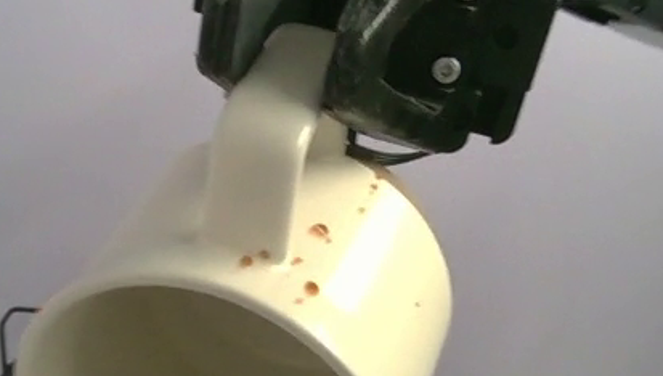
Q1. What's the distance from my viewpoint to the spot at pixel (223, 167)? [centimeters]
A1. 12.7

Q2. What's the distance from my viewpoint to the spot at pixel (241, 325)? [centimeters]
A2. 19.8

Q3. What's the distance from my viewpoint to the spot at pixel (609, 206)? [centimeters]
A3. 68.2

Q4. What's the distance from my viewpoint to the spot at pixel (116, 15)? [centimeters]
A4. 57.0

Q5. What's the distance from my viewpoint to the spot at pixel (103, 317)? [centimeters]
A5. 16.4

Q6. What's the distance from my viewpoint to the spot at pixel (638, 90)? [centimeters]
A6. 65.7

